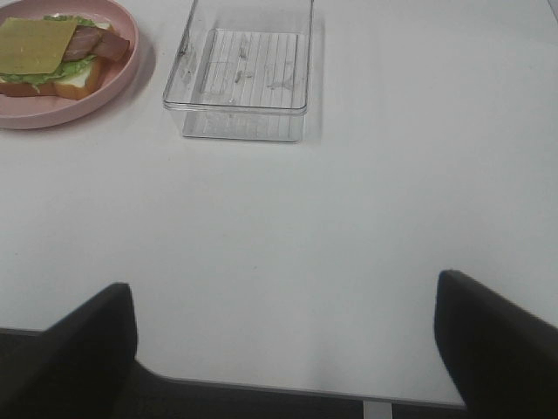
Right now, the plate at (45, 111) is 16.3 inches from the gripper tips.
